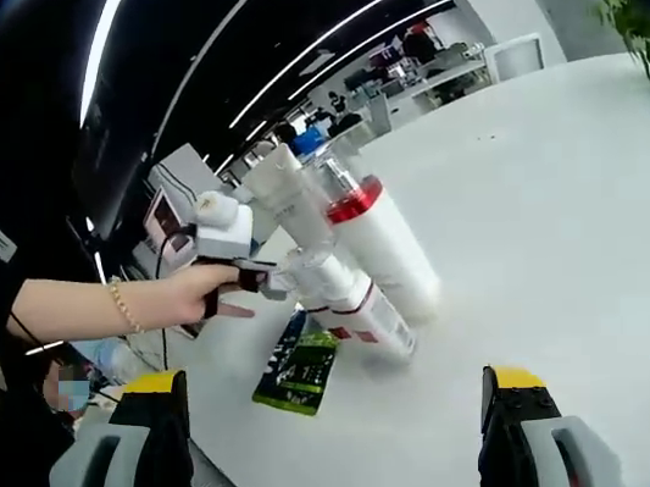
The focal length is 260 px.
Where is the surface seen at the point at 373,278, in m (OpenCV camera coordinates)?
(0.039, 0.028, 0.204)

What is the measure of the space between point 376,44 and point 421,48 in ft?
5.080

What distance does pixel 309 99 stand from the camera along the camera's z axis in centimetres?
471.5

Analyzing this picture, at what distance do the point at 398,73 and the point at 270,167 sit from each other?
16.108 ft

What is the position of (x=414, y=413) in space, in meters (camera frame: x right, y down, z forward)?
(0.064, 0.123, 0.150)

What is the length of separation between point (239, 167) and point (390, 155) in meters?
4.953

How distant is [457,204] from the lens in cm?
31.4

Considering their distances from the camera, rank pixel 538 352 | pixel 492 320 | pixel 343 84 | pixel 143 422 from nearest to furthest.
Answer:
pixel 143 422 < pixel 538 352 < pixel 492 320 < pixel 343 84

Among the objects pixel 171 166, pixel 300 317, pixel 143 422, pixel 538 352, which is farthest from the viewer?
pixel 171 166

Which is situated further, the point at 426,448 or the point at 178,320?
the point at 178,320

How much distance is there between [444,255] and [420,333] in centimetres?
9.8

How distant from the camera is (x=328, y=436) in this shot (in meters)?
0.174

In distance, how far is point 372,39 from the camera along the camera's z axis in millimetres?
3982

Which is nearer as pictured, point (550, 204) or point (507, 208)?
point (550, 204)

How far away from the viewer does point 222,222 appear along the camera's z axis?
0.274 meters

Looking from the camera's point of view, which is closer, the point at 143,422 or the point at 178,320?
the point at 143,422

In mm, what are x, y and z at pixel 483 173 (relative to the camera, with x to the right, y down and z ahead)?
(236, -108, 324)

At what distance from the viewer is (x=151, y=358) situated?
1428 millimetres

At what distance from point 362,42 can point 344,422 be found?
580.9cm

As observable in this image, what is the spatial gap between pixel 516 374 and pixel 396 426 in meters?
0.116

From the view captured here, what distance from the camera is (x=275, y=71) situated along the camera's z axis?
3.904 m

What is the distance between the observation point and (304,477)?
148 millimetres

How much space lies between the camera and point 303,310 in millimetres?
360
